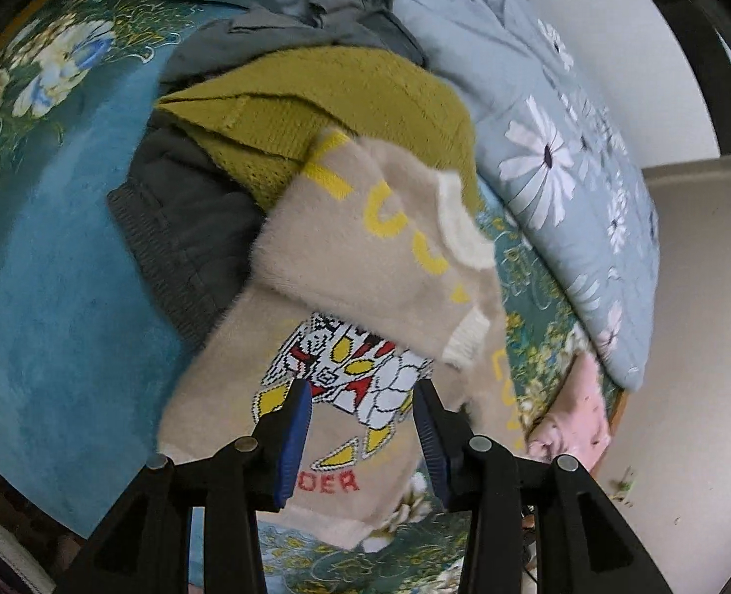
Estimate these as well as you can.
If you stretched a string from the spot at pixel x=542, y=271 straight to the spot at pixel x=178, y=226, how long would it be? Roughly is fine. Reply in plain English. A string stretched from the spot at pixel x=542, y=271 to the spot at pixel x=178, y=226 would measure 607 mm.
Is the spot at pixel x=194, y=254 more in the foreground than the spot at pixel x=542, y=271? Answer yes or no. yes
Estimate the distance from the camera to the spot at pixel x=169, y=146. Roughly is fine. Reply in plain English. Relative to the camera, the spot at pixel x=169, y=146 sits at a depth of 223 mm.
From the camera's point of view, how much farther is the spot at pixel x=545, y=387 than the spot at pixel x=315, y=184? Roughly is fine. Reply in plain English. Subtracting the depth of the spot at pixel x=315, y=184 from that of the spot at pixel x=545, y=387 gives 314 mm.
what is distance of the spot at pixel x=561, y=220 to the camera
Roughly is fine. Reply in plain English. The spot at pixel x=561, y=220 lies at roughly 491 mm from the camera.
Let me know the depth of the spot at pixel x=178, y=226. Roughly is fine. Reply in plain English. The depth at the spot at pixel x=178, y=226 is 245 mm.
